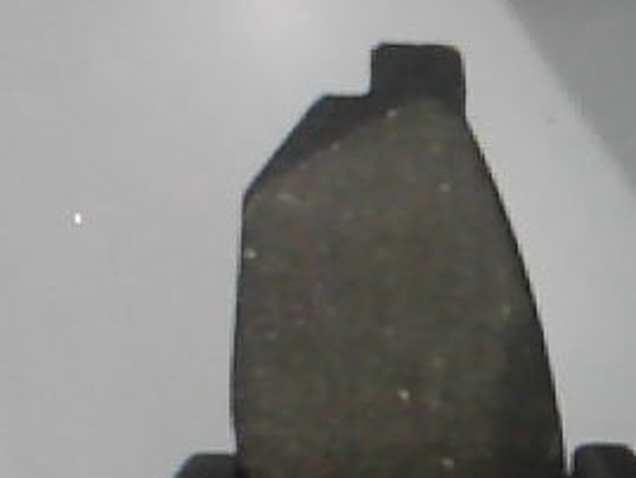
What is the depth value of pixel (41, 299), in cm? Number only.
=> 135.2
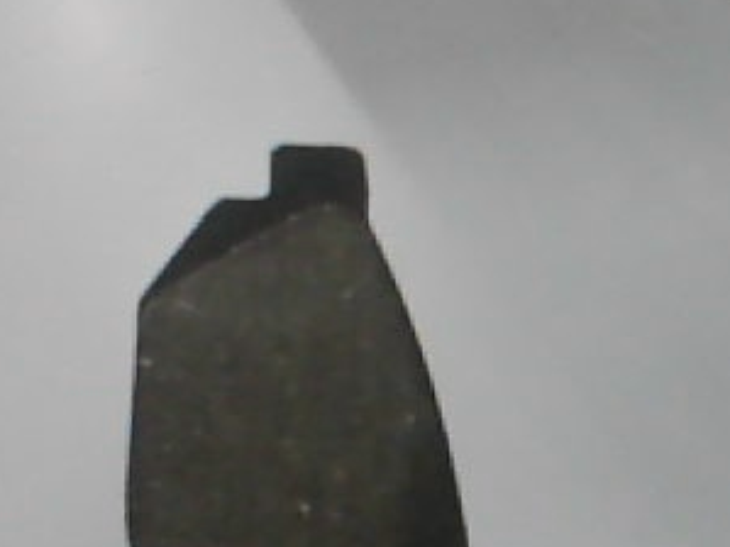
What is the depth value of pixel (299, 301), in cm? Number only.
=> 12.1
